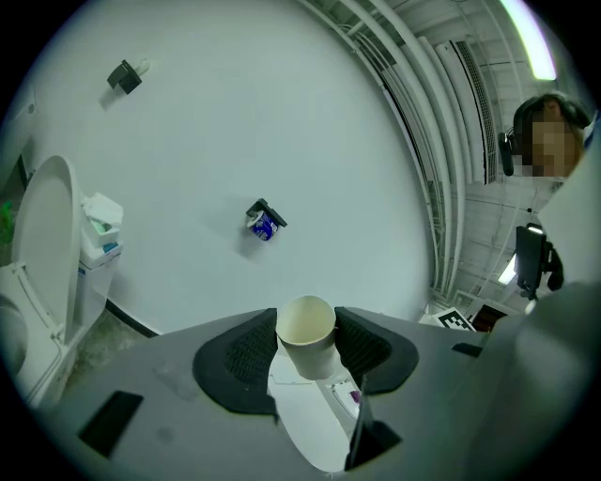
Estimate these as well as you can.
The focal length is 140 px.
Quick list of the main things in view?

Toilet, tissue pack, two black wall holders, gripper, pale hollow cylinder, pipes, ceiling lights, person with headset

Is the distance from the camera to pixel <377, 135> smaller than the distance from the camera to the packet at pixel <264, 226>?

No

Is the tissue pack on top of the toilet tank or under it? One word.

On

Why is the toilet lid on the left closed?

It isn't, the lid is up.

